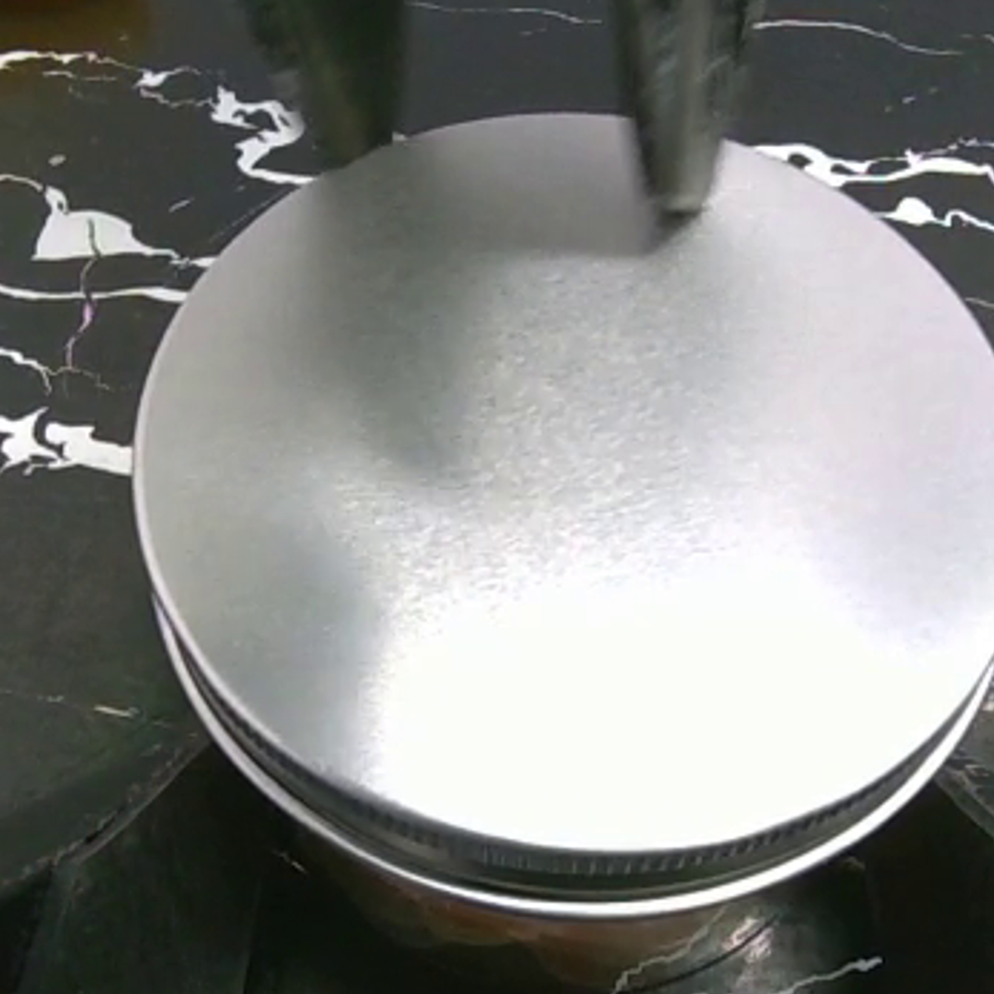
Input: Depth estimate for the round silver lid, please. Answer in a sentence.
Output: The range from the camera to the round silver lid is 9.4 centimetres.
